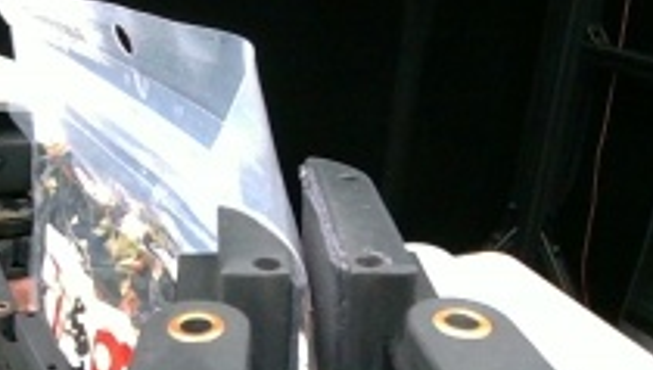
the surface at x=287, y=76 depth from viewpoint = 1.35 m
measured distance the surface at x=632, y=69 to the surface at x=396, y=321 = 1.45 m
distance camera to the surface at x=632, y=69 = 1.39 m
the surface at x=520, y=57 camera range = 1.61 m
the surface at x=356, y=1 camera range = 1.35 m
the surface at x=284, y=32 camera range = 1.31 m
